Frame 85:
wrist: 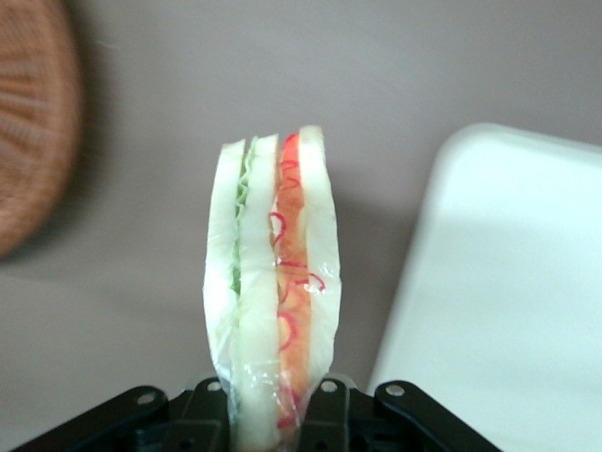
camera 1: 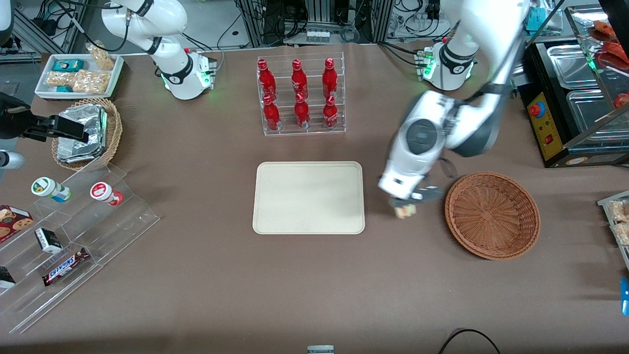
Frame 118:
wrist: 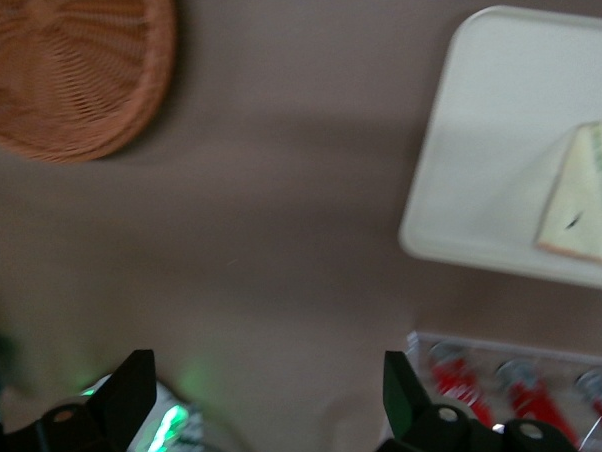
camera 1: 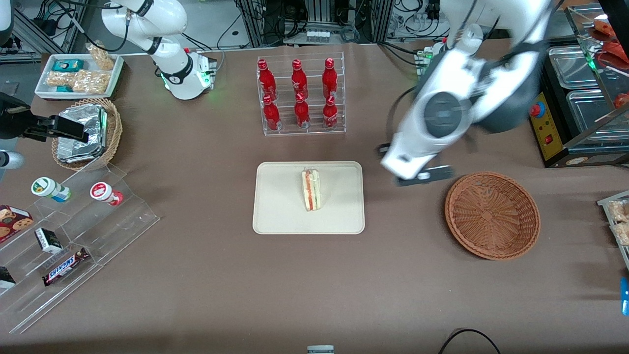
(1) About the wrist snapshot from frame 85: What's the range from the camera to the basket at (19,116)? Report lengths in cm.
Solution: 30.4 cm
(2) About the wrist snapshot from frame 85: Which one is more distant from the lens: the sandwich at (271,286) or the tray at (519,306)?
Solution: The tray
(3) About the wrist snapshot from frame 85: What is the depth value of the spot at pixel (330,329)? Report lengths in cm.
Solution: 12.0 cm
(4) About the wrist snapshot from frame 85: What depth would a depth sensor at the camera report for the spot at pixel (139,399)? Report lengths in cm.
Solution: 11.0 cm
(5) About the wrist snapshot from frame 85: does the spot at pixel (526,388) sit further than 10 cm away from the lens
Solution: Yes
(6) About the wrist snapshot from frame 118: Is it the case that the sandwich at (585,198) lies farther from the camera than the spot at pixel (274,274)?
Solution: No
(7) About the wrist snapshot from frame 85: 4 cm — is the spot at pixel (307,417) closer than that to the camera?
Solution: No
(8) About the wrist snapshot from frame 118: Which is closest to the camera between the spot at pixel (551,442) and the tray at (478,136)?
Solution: The spot at pixel (551,442)
